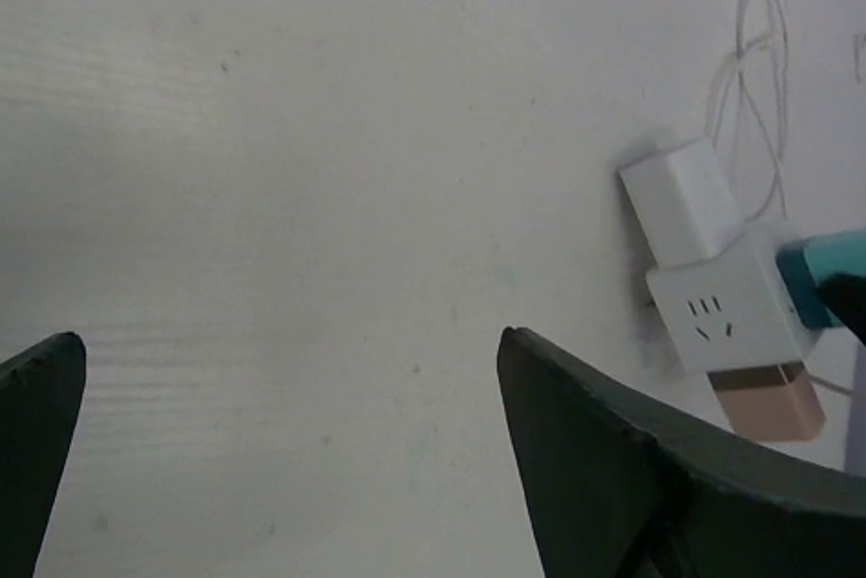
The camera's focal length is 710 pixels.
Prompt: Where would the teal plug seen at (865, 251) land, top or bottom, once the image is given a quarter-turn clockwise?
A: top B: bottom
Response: B

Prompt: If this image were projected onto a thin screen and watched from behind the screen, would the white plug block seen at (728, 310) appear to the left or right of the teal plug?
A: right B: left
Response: A

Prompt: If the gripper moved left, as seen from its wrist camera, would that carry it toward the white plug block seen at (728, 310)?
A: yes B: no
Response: B

